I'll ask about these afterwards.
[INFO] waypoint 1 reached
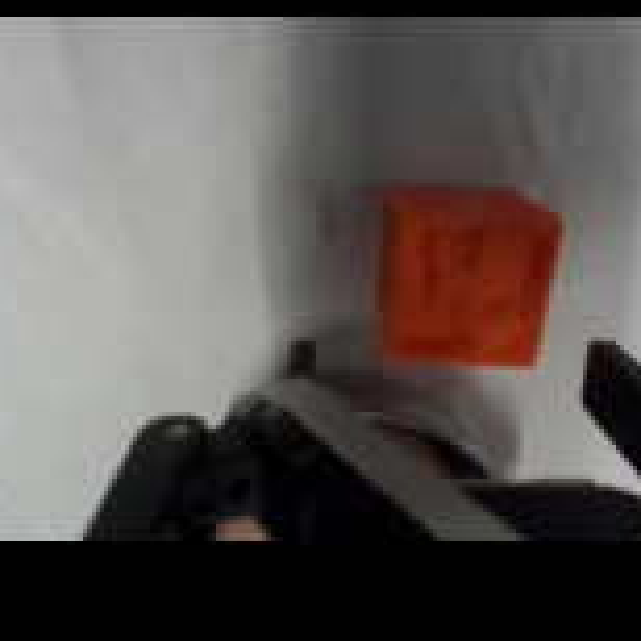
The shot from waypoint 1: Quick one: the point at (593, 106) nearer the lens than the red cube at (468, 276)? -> No
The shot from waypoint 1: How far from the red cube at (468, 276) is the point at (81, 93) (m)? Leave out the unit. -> 0.160
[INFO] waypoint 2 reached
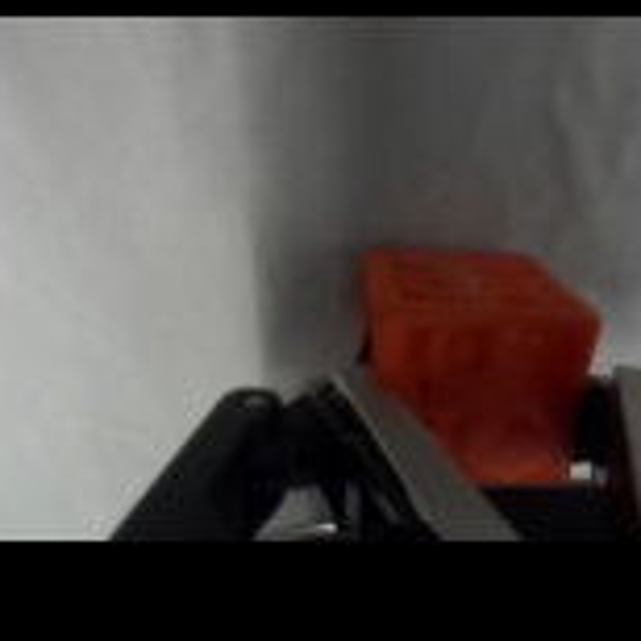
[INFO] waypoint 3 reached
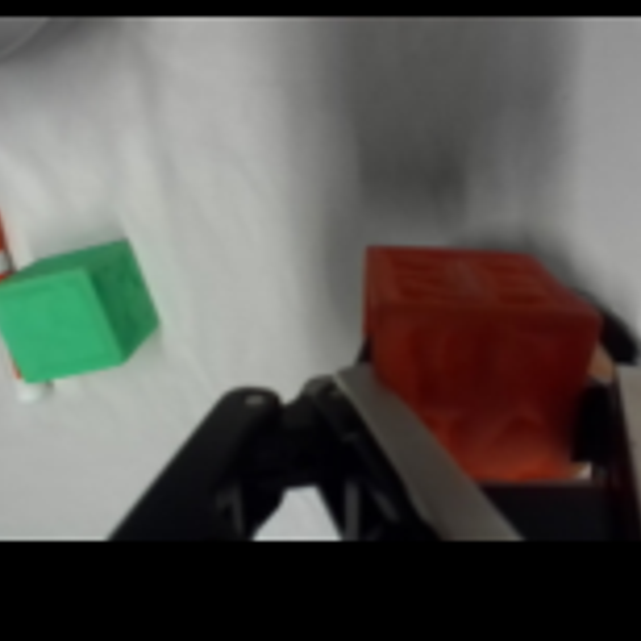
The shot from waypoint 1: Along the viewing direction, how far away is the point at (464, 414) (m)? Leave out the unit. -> 0.237
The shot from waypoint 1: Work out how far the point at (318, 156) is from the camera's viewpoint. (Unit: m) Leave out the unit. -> 0.196
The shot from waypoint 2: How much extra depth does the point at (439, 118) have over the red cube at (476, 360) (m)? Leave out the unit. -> 0.035
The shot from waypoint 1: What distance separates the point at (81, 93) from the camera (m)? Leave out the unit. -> 0.192
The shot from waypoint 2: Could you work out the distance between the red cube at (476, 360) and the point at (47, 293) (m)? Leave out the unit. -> 0.141
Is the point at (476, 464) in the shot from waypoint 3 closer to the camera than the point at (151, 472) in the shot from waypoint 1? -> No
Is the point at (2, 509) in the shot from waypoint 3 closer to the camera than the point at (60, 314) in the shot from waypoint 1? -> No
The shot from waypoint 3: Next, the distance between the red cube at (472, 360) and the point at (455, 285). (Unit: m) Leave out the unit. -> 0.020
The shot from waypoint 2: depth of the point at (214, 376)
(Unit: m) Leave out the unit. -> 0.182
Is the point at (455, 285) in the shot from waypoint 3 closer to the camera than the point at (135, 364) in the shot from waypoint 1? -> Yes
